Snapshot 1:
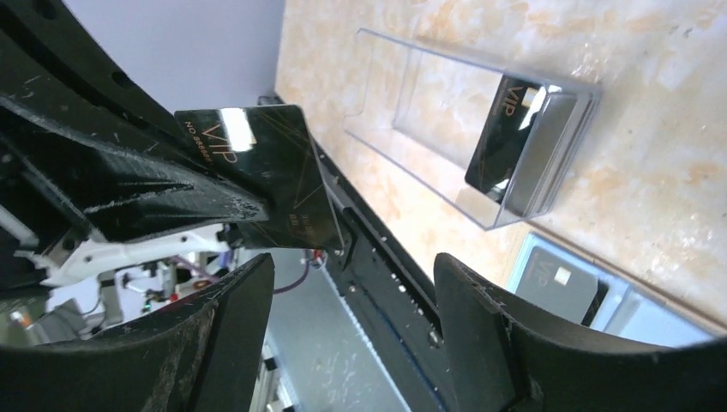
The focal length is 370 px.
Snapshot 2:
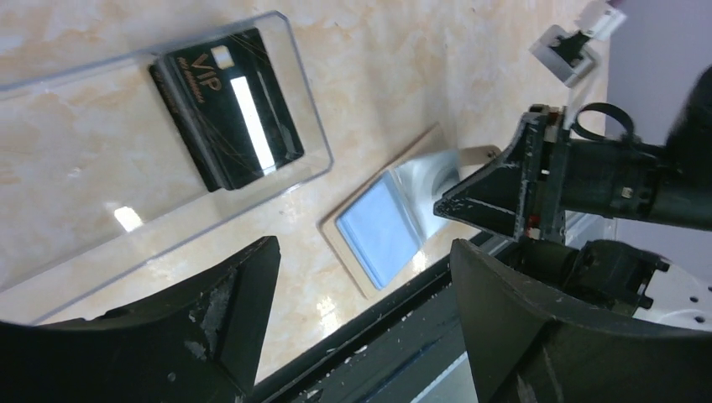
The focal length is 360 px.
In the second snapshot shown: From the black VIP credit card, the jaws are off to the right as seen in the photo.
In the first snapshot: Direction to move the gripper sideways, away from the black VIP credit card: left.
